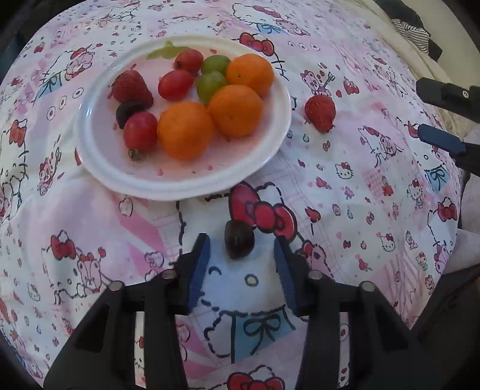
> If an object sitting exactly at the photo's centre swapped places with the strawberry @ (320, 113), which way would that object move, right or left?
right
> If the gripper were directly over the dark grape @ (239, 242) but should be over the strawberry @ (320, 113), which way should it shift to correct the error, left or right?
right
